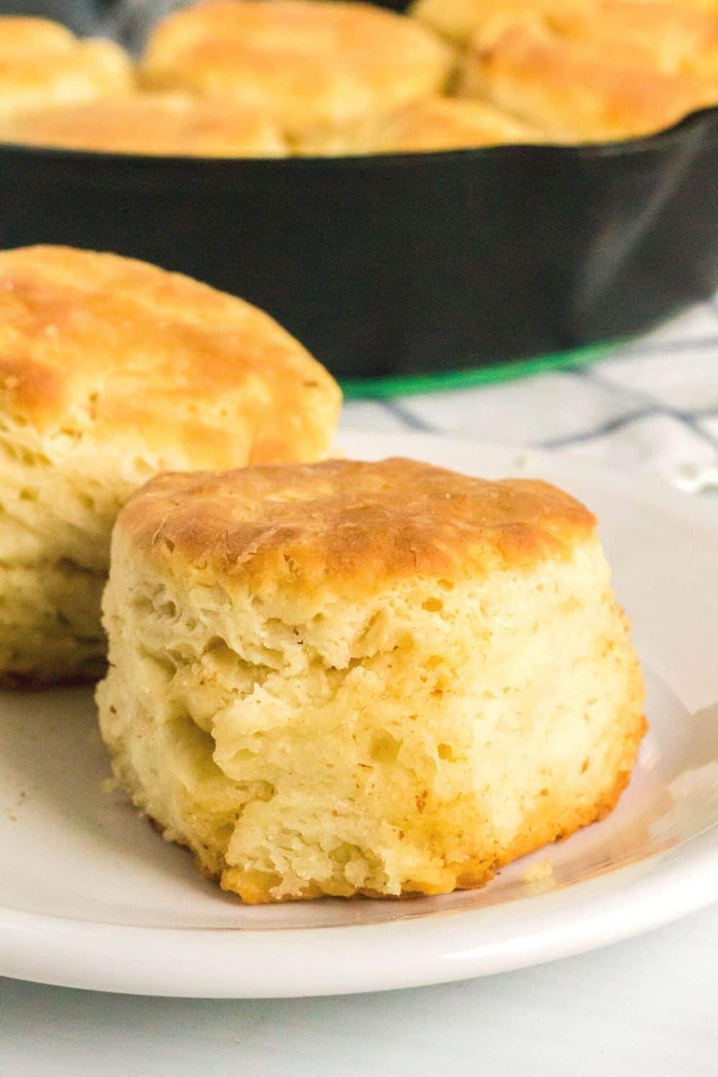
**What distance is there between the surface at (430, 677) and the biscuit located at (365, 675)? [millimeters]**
8 mm

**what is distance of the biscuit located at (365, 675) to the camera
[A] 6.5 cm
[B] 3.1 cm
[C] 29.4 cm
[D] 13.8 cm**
[C]

